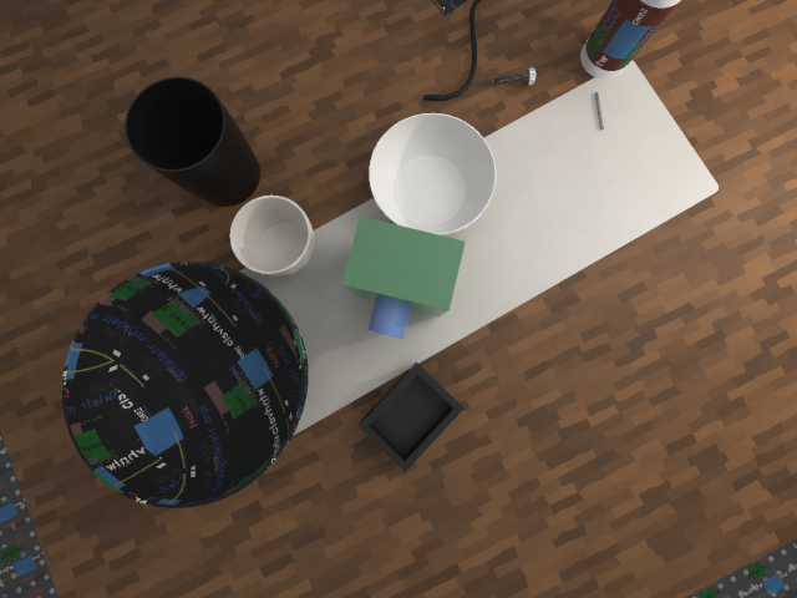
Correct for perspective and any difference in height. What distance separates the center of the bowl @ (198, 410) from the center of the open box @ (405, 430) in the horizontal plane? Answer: 9 in
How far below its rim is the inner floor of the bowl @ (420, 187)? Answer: 2 in
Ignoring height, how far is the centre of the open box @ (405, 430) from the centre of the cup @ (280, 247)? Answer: 10 in
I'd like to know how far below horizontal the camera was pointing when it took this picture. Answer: 84°
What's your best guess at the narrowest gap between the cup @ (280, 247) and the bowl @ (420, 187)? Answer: 3 in
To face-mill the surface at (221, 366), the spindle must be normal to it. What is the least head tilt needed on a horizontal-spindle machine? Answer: 90°
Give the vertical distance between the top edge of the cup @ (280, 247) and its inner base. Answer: 2 in
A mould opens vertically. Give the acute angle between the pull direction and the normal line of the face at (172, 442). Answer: 38°
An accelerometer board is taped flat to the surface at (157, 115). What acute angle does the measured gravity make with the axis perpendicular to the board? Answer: 89°
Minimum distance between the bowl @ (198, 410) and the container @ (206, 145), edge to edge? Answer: 3 in
